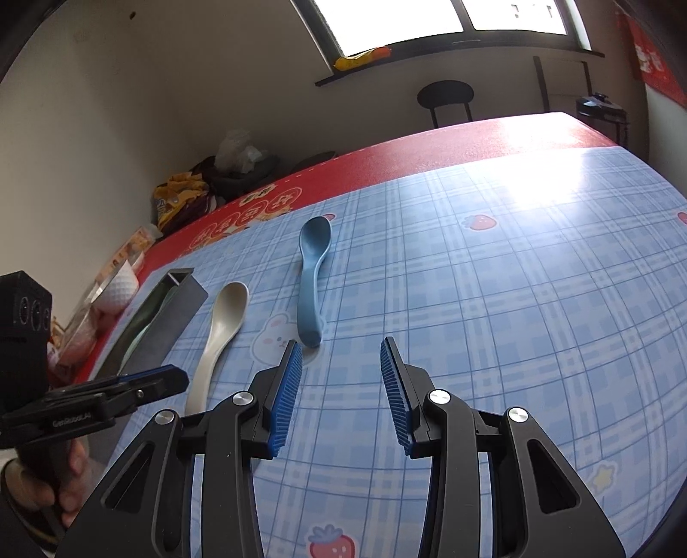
[INFO] the spot at (516, 414) camera distance: 6.2 cm.
[INFO] depth at the spot at (198, 261): 41.3 cm.
[INFO] range the spot at (516, 414) to the spot at (198, 261): 46.9 cm.
